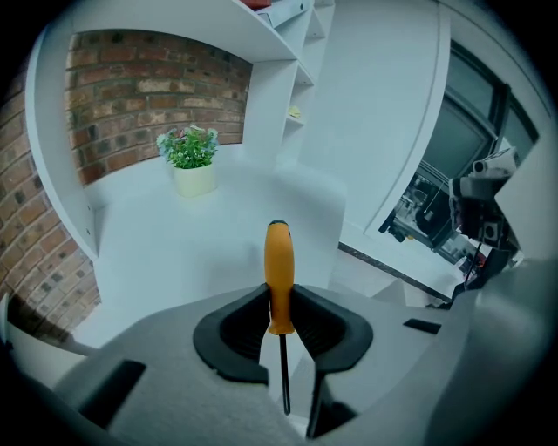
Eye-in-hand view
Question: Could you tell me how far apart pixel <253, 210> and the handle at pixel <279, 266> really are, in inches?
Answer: Around 10.0in.

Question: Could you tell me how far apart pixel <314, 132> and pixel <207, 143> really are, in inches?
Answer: Around 34.6in.

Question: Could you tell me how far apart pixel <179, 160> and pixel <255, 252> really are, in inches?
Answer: Around 11.8in.

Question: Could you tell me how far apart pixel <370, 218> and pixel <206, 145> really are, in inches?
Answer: Around 50.0in.

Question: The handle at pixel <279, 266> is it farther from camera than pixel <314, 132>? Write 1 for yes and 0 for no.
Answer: 0

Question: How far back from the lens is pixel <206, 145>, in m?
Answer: 0.325m or so.

